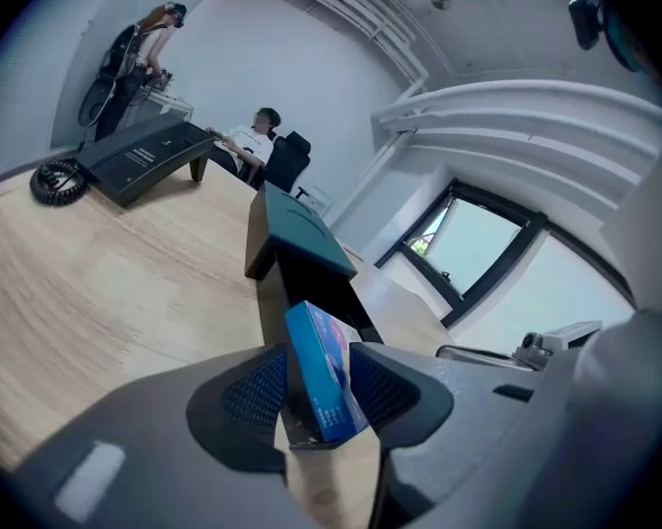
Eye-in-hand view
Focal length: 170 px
| depth of the package at pixel <313, 339> (cm) | 10.3 |
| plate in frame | No |
| dist the point at <367, 271> to the point at <453, 180> (cm) | 161.4 |
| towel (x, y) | Towel not found |
| the point at <269, 218>/the point at <401, 167> farther from lens | point at <401, 167> |
